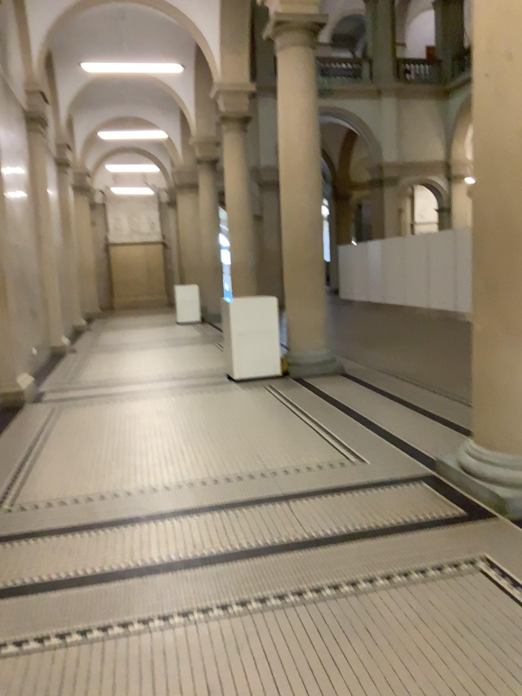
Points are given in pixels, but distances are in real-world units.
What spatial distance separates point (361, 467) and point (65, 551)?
1923 millimetres

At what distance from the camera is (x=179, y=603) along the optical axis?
8.05 ft

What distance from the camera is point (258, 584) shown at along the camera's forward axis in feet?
8.38

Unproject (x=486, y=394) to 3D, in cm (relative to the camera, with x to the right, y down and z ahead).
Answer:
(125, 27, 325)

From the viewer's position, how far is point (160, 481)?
12.9ft

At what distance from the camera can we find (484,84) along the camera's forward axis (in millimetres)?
3150

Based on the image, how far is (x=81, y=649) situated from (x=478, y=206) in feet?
9.26

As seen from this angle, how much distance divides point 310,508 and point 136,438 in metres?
1.96

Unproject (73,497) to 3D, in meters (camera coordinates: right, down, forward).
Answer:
(-1.20, 0.97, 3.72)

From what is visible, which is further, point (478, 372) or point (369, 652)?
point (478, 372)

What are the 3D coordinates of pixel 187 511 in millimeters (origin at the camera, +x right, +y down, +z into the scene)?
(-433, 960, 3391)

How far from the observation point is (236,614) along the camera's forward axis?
2346mm

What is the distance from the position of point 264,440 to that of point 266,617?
89.3 inches

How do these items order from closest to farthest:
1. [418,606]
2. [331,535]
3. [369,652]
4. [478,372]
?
[369,652]
[418,606]
[331,535]
[478,372]

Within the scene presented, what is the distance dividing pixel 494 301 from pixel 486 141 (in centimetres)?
86

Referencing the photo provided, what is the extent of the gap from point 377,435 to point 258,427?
3.29ft

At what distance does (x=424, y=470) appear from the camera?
378 cm

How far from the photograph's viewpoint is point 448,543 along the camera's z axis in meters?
2.82

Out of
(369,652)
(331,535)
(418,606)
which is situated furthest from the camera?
(331,535)

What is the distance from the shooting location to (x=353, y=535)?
9.69 ft

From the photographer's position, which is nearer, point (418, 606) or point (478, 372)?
point (418, 606)

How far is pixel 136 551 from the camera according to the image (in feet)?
9.60
